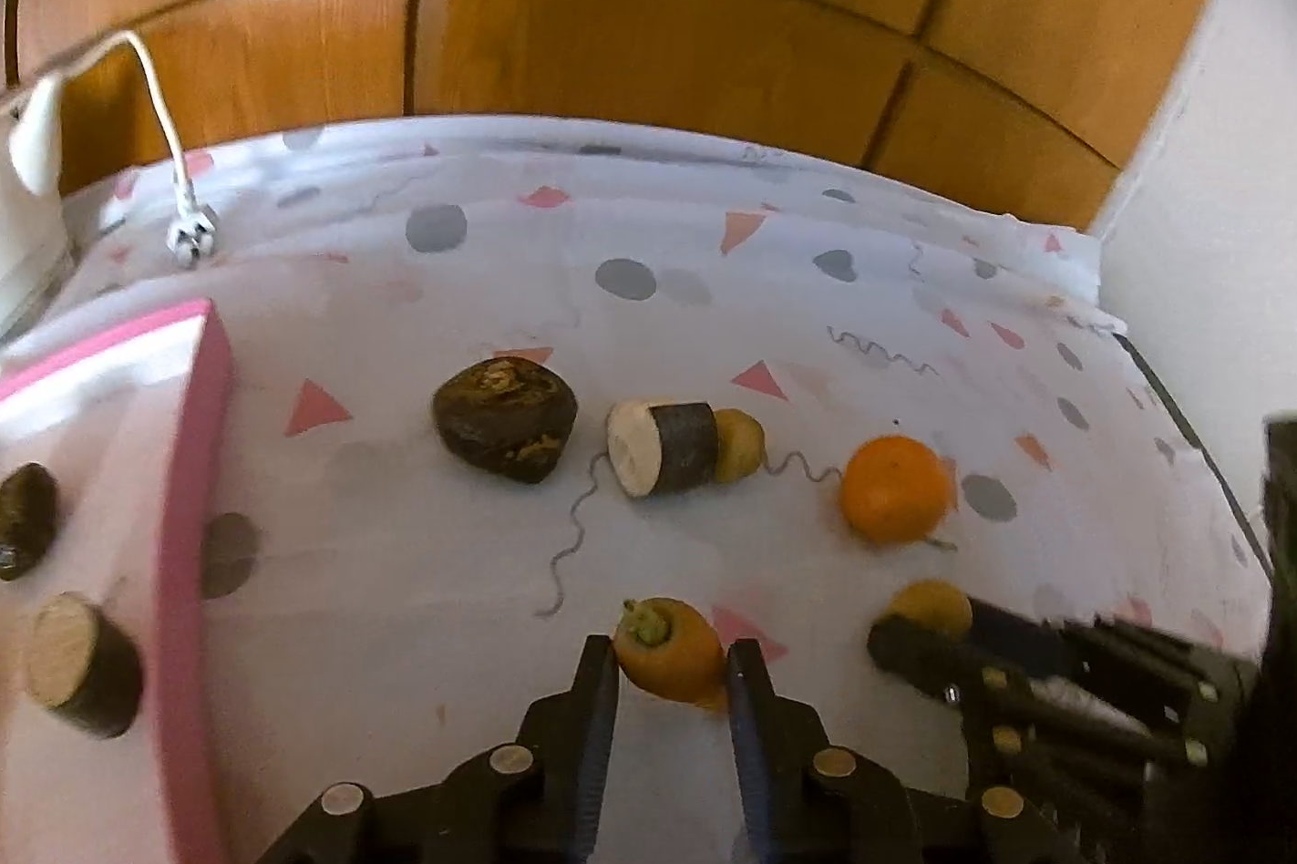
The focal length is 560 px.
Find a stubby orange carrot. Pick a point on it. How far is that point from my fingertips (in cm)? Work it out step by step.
Where the fingertips would meet: pixel (667, 650), depth ≈ 13.1 cm
Stubby orange carrot: pixel (671, 659), depth ≈ 11.3 cm
Forward = object depth - fingertip depth = 11.3 - 13.1 = -1.8 cm
Right of the fingertips ≈ 0.1 cm
Down from the fingertips ≈ -0.3 cm
Distance = √(forward² + right² + down²) = √((-1.8)² + 0.1² + (-0.3)²) = 1.8 cm
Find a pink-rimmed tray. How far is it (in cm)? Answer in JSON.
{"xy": [190, 508], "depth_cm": 12.0}
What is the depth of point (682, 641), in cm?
11.4
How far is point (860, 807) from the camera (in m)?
0.067
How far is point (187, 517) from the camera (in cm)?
11.7
